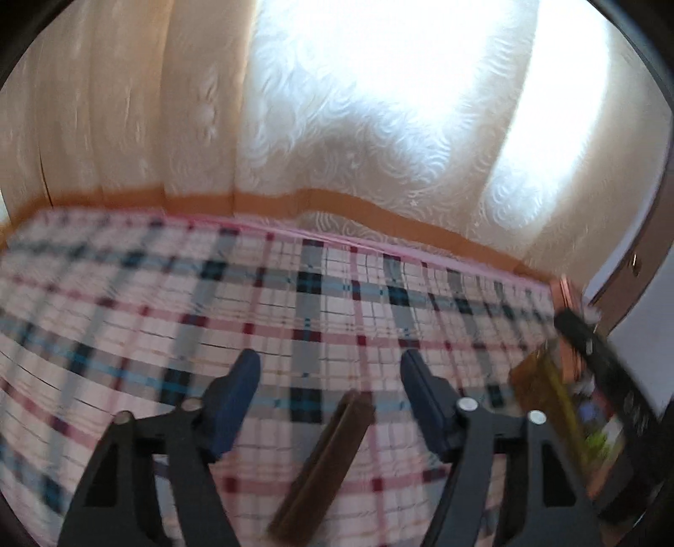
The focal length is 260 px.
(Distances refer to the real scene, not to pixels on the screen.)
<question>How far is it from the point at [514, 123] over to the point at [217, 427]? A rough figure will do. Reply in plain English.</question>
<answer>The distance separating the point at [514, 123] and the point at [217, 427] is roughly 35 cm.</answer>
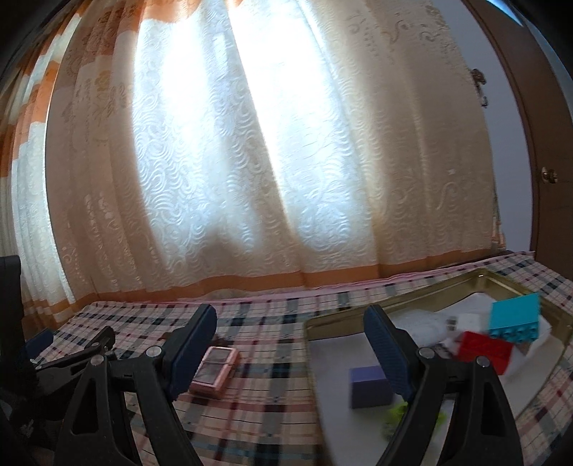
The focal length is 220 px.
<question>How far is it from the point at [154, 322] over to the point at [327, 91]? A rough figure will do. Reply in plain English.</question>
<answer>The distance separating the point at [154, 322] and the point at [327, 91] is roughly 51 cm.</answer>
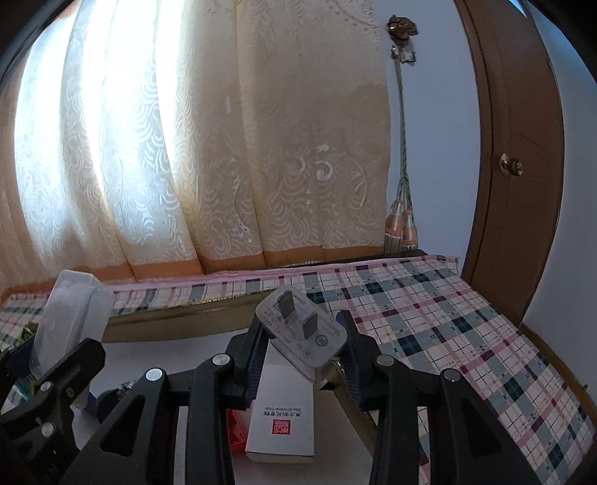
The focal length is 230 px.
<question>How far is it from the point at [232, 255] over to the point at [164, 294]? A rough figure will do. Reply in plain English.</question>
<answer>The distance separating the point at [232, 255] and the point at [164, 294] is roughly 13 cm.</answer>
